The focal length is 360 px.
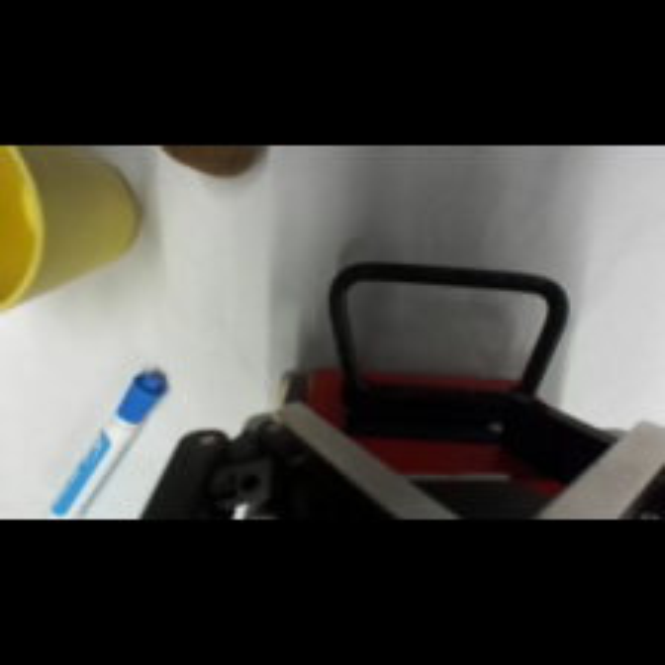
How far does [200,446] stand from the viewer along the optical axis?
0.317 feet

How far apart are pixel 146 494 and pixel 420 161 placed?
0.264 metres

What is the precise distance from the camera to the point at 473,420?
0.153 metres

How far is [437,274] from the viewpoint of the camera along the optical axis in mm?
157

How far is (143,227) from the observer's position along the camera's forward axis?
7.51 inches

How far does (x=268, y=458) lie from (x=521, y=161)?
0.602 feet

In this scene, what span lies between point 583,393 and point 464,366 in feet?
0.245

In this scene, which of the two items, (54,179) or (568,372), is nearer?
(54,179)

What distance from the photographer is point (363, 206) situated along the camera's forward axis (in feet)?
0.612

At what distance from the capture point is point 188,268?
0.646 feet

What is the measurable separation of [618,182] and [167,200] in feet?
0.759

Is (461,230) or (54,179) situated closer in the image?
(54,179)

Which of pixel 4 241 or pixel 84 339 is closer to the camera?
pixel 4 241

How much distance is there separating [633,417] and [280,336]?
0.220m

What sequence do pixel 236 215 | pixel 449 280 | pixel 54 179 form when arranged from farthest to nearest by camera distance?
pixel 236 215
pixel 449 280
pixel 54 179

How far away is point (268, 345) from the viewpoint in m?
0.209

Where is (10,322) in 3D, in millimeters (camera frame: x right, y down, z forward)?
(-186, -9, 207)

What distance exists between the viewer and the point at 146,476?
23.6cm

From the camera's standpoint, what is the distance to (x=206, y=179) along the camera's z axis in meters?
0.183

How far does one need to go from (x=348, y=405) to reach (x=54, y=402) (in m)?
0.190

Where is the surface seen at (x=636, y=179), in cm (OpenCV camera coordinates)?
(15.3, -8.0, 18.2)

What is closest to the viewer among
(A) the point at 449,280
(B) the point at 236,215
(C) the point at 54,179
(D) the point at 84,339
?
(C) the point at 54,179

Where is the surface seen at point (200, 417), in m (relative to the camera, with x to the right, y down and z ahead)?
(-0.083, 0.050, 0.223)
